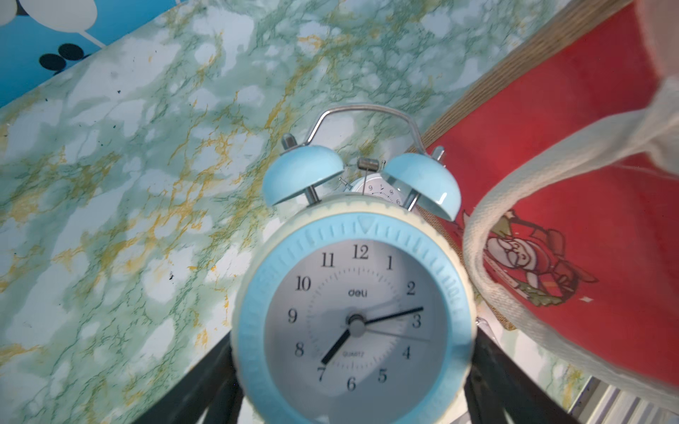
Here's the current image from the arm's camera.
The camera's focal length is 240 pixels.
Prompt: Check the photo: how much farther is point (x=249, y=249) than the white handle seen at (x=514, y=191) in metres? Number only.
Response: 0.133

Prompt: Taking depth into account, what's the distance between the white handle seen at (x=514, y=191) and point (x=229, y=401) in metres? Number only.
Response: 0.165

Prompt: Checking: how far is point (x=393, y=281) from the round cream alarm clock seen at (x=353, y=311) in metres? Number only.
Response: 0.018

Prompt: How long would a straight line from point (x=592, y=94) to point (x=450, y=101) be in metres? Number only.
Response: 0.259

Prompt: Depth to the round cream alarm clock seen at (x=353, y=311), please. (Unit: metres) Number only.
Response: 0.087

